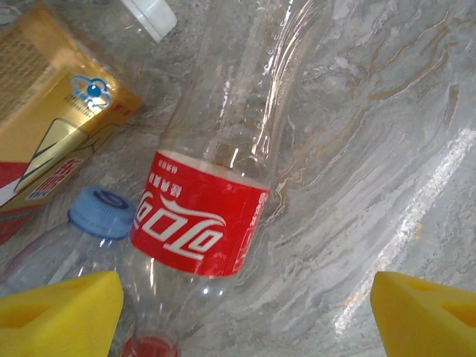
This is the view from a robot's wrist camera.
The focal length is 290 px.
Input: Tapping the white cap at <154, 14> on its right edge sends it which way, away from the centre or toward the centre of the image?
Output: Away from the centre
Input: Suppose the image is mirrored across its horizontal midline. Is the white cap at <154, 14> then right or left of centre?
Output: Left
